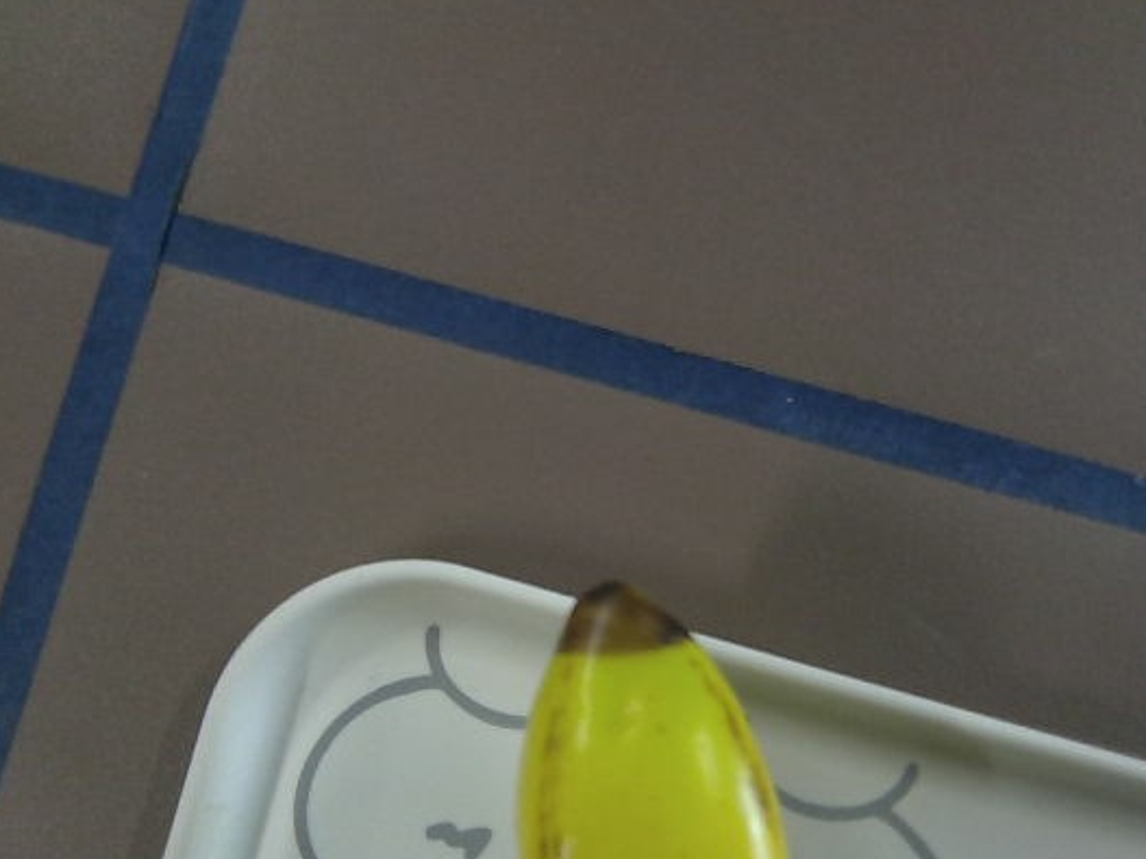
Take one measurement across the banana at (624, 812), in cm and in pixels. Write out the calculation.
Physical size ≈ 3.1 cm
Edge pixels: (520, 819), (774, 804)
Size in pixels = √((774 - 520)² + (819 - 804)²) = 254 px
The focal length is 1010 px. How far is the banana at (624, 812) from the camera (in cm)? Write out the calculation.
Depth = focal length × physical size / size in pixels = 1010 × 3.1 / 254 = 12.3 cm
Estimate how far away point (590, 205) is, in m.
0.181
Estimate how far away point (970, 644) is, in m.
0.173
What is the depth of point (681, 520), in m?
0.176
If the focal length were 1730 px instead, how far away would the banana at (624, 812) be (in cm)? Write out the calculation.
Depth = focal length × physical size / size in pixels = 1730 × 3.1 / 254 = 21.1 cm
